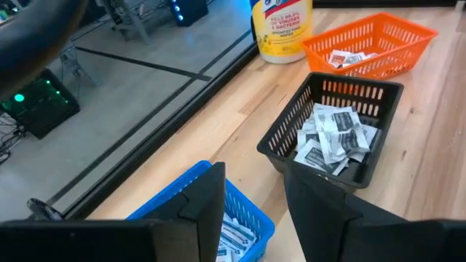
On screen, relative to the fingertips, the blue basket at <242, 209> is lower.
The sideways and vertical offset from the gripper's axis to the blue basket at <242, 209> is 3 mm left and 88 mm down.
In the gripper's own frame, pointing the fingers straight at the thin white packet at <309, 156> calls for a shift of 80 mm right and 69 mm down.
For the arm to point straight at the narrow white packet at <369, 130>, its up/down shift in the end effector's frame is 43 mm down.
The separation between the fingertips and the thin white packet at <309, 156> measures 193 mm.
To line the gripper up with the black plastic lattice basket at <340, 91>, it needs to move 134 mm right.
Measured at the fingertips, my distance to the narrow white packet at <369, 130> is 247 mm.
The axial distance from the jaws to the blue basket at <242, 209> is 86 mm.
